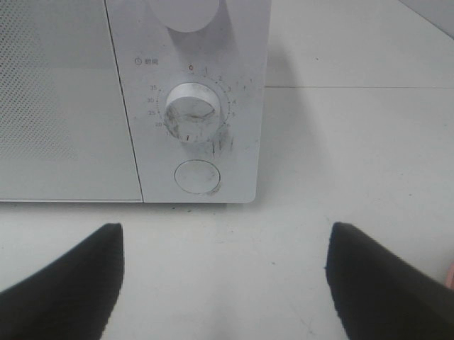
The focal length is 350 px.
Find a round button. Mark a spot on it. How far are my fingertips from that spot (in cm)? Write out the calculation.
Where the fingertips would meet: at (227, 248), depth: about 12.0 cm
Round button: at (197, 176), depth: about 27.8 cm
Ahead = object depth - fingertip depth = 27.8 - 12.0 = 15.8 cm
Right of the fingertips: about -2.3 cm
Down from the fingertips: about -1.5 cm
Distance = sqrt(ahead^2 + right^2 + down^2) = sqrt(15.8^2 + (-2.3)^2 + (-1.5)^2) = 16.0 cm
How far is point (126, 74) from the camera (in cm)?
22.7
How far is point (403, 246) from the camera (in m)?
0.283
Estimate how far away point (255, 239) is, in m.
0.287
